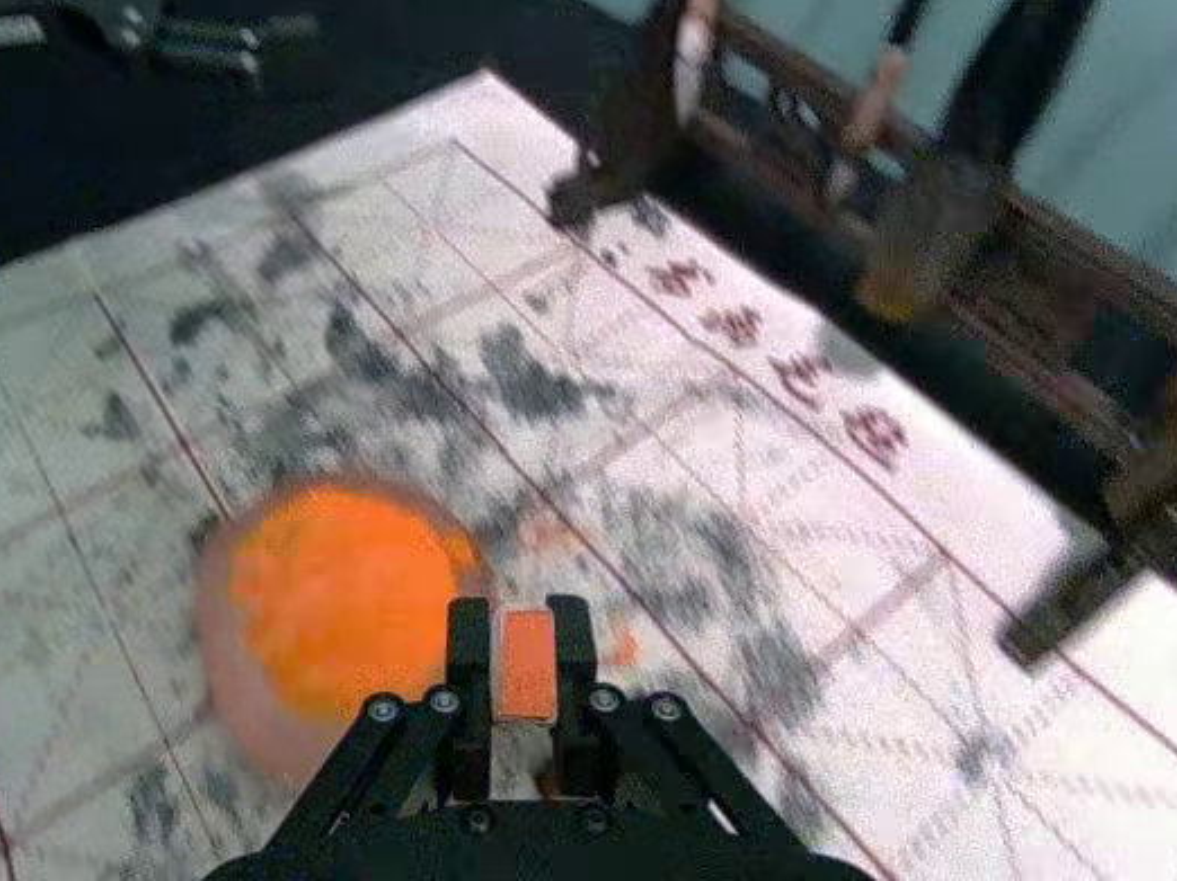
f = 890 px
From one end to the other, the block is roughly 2 centimetres.
